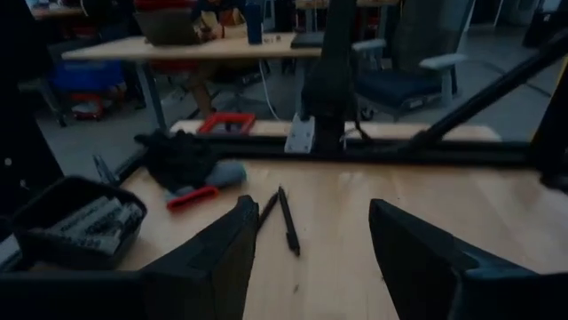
What left-right and up-down translation of the end effector aligns it with the black stick @ 290,234, leaving depth alone?
Answer:
0.5 centimetres to the left, then 16.0 centimetres down
How far must I push the gripper forward so the fingertips line up with the black stick @ 290,234?
Answer:
22.3 centimetres
